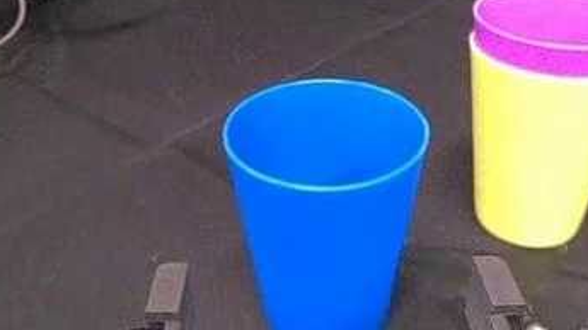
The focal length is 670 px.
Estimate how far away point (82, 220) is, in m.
0.300
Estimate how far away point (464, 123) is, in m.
0.361
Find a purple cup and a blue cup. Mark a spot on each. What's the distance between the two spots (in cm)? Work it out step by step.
Purple cup: at (571, 21), depth ≈ 27.1 cm
Blue cup: at (324, 152), depth ≈ 24.5 cm
Gap across the image ≈ 11.4 cm
Depth gap = 27.1 − 24.5 = 2.6 cm
Distance = √(gap across the image² + depth gap²) = √(11.4² + 2.6²) = 11.7 cm
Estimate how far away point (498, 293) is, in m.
0.167
